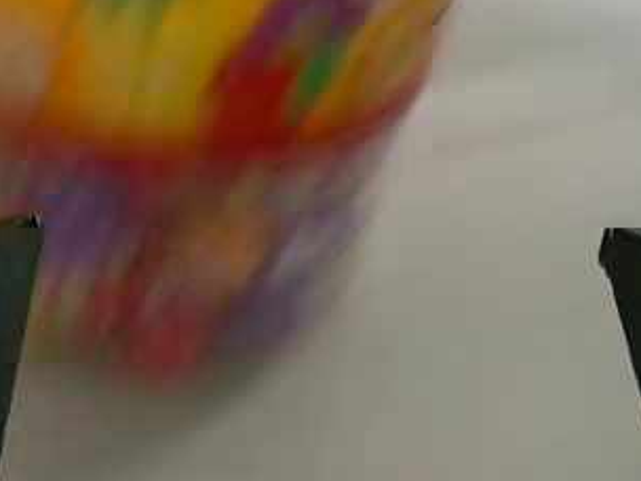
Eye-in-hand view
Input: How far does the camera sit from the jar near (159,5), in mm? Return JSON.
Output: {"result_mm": 128}
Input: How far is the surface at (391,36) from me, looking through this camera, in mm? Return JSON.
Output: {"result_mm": 149}
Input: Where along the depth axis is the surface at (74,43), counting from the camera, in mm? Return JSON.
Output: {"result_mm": 132}
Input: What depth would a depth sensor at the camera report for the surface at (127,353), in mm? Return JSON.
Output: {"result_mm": 189}
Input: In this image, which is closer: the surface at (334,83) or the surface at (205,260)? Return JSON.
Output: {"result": "surface at (334,83)"}
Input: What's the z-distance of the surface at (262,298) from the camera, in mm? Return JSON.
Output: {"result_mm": 189}
